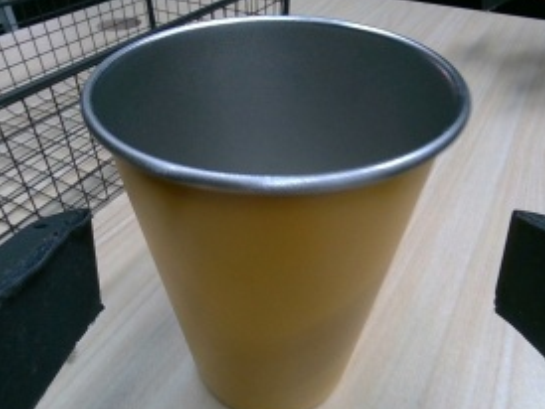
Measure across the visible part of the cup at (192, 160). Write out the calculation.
Real size ~ 7.4 cm
Edge pixels: (82, 106), (390, 258)
Size in the image = sqrt((390 - 82)**2 + (258 - 106)**2) = 343 px
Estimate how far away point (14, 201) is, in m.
0.240
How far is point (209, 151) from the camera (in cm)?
14.1
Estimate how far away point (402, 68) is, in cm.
11.6
